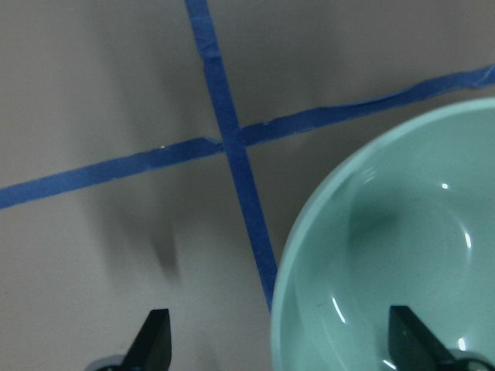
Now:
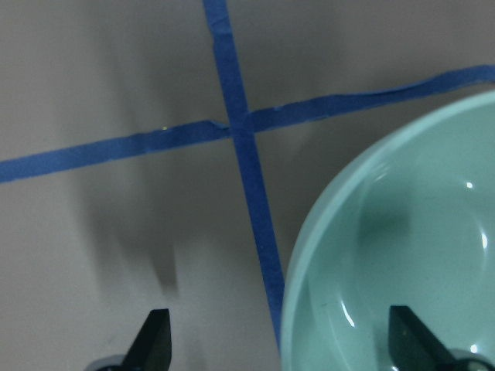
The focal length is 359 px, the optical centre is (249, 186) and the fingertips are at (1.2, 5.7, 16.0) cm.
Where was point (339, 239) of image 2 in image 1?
[329, 243]
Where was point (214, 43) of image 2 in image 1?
[204, 66]
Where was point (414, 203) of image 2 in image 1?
[402, 204]
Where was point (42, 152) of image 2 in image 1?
[52, 175]
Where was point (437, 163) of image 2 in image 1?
[419, 167]
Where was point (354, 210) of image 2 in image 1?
[343, 212]
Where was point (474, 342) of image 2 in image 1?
[463, 334]
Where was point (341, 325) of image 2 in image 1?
[335, 325]
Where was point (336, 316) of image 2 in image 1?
[330, 316]
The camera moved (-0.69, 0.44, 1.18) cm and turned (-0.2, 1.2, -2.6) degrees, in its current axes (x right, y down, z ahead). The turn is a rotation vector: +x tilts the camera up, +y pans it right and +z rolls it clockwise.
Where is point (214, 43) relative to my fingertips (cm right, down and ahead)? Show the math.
Same point in image 1: (204, 66)
Lens distortion: small
Without the rotation = (204, 66) rotated by (0.2, -1.2, 2.6) degrees = (202, 62)
Shift in y = 62 - 43 = 19 px
Pixels from centre = 62 - 186 = -124 px
Depth = (focal length * move down - pixels from centre * move ahead) / shift = (359 * 0.44 - (-124) * 1.18) / 19 = (157.96 - (-146.32)) / 19 = 304.28 / 19 = 16.0 cm
Right of the camera = (x - centre x) * depth / focal length = (214 - 249) * 16.0 / 359 = -1.6 cm
Down from the camera = (y - centre y) * depth / focal length = (43 - 186) * 16.0 / 359 = -6.4 cm
Offset = (right, down, depth) - fingertips = (-1.6, -6.4, 16.0) - (1.2, 5.7, 16.0) = (-2.8, -12.1, 0.0) cm
Between the fingers? no
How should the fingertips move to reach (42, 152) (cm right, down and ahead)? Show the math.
Same point in image 1: (52, 175)
Lens distortion: small
Without the rotation = (52, 175) rotated by (0.2, -1.2, 2.6) degrees = (43, 164)
Shift in y = 164 - 152 = 12 px
Pixels from centre = 164 - 186 = -22 px
Depth = (focal length * move down - pixels from centre * move ahead) / shift = (359 * 0.44 - (-22) * 1.18) / 12 = (157.96 - (-25.96)) / 12 = 183.92 / 12 = 15.3 cm
Right of the camera = (x - centre x) * depth / focal length = (42 - 249) * 15.3 / 359 = -8.8 cm
Down from the camera = (y - centre y) * depth / focal length = (152 - 186) * 15.3 / 359 = -1.4 cm
Offset = (right, down, depth) - fingertips = (-8.8, -1.4, 15.3) - (1.2, 5.7, 16.0) = (-10.0, -7.1, -0.7) cm
Between the fingers? no
